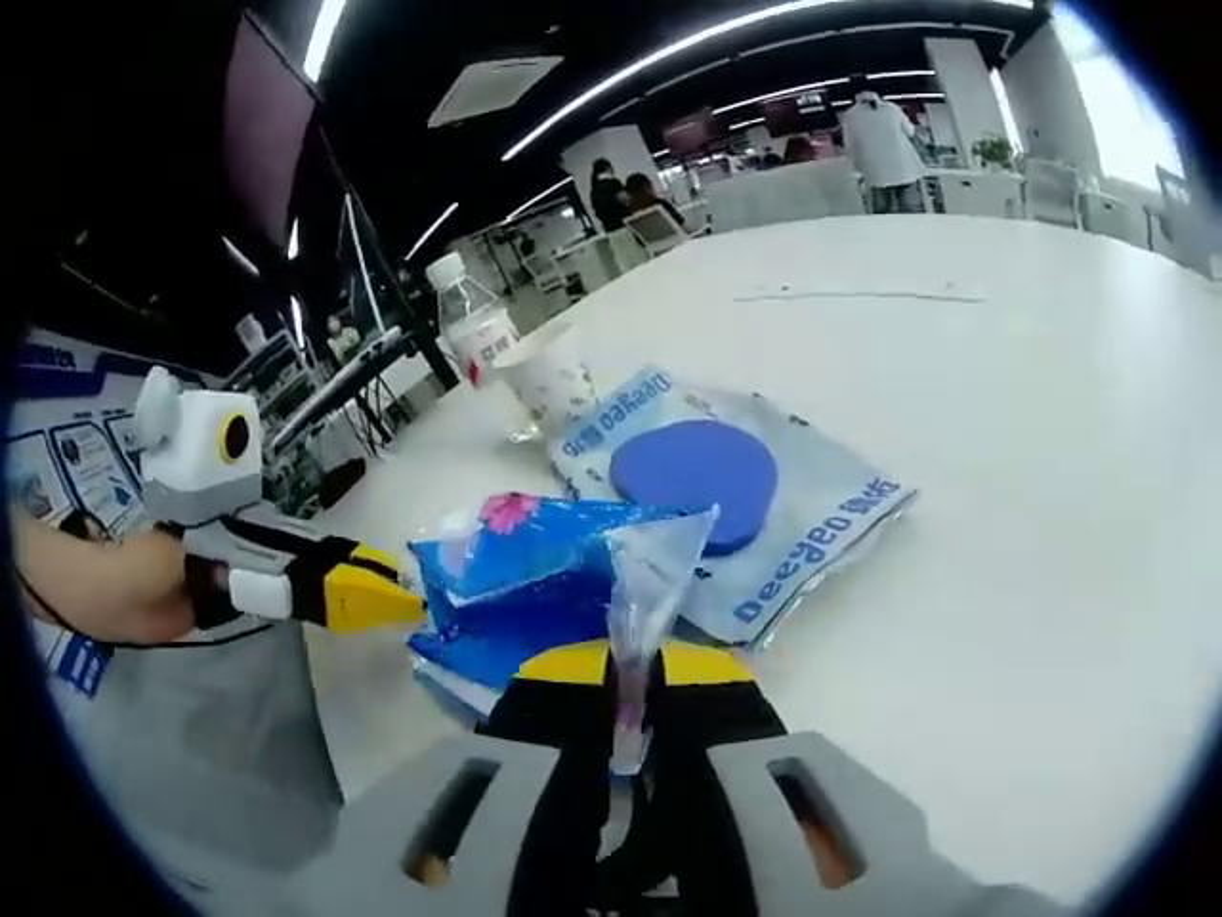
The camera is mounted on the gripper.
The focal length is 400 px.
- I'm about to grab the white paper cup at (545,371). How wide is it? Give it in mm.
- About 53 mm across.
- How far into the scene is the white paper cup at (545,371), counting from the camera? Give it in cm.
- The camera is 26.9 cm from the white paper cup at (545,371).
